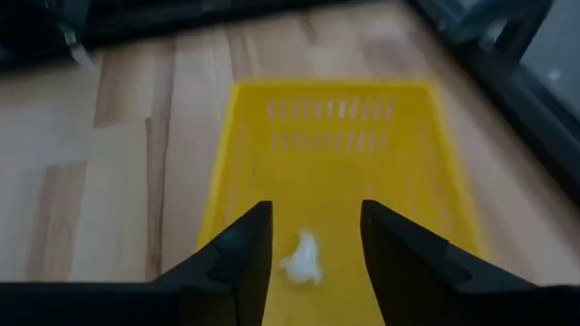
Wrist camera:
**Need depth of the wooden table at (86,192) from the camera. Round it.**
22 cm

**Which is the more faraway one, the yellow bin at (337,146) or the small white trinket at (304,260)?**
The yellow bin

